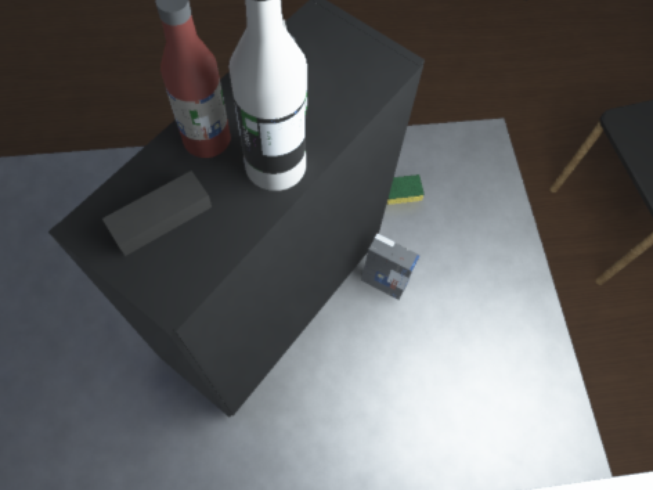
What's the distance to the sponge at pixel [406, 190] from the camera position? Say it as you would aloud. One hundred forty-one centimetres
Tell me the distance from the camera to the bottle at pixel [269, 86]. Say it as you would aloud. Fifty-seven centimetres
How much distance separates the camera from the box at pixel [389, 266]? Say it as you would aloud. One hundred twenty-one centimetres
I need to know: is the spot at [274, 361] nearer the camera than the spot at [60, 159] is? Yes
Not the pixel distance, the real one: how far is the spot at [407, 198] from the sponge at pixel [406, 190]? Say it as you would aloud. Two centimetres
